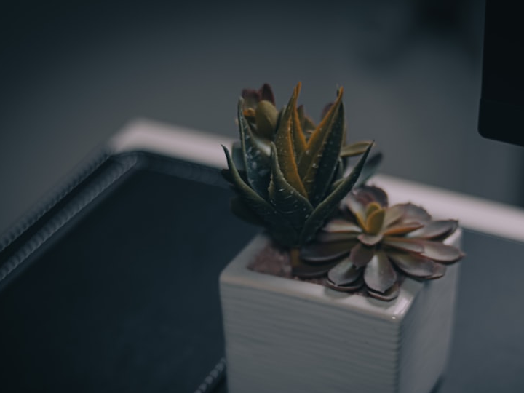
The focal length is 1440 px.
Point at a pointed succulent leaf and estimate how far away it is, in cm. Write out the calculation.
Pixel: (288, 145)
Edges: (295, 86), (297, 191)
Apparent size = √((297 - 295)² + (191 - 86)²) = 105 px
True size ≈ 3.8 cm
Depth = focal length · true size / apparent size = 1440 · 3.8 / 105 = 52.1 cm
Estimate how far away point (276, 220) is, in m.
0.533
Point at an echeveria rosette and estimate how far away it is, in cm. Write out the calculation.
Pixel: (378, 246)
Edges: (300, 255), (457, 227)
Apparent size = √((457 - 300)² + (255 - 227)²) = 159 px
True size ≈ 6.0 cm
Depth = focal length · true size / apparent size = 1440 · 6.0 / 159 = 54.3 cm
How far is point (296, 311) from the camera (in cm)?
53.0
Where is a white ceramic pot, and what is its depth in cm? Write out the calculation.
Pixel: (334, 354)
Edges: (225, 340), (443, 367)
Apparent size = √((443 - 225)² + (367 - 340)²) = 220 px
True size ≈ 8.3 cm
Depth = focal length · true size / apparent size = 1440 · 8.3 / 220 = 54.3 cm
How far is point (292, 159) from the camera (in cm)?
52.2
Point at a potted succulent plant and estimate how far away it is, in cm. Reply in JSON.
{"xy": [330, 284], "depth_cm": 52.5}
